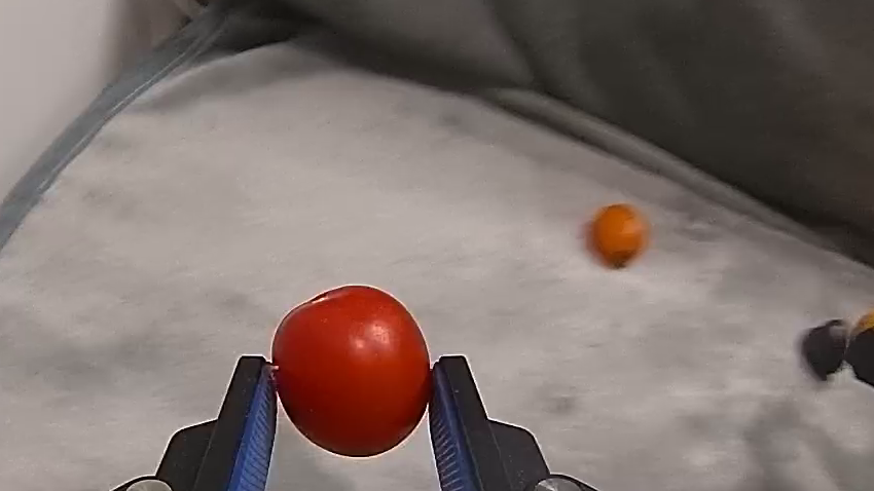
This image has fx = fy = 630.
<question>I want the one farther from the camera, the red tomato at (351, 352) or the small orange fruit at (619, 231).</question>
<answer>The small orange fruit.</answer>
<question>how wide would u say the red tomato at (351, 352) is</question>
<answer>2.8 cm.</answer>
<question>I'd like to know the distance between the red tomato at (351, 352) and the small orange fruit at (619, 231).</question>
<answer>18.6 cm.</answer>
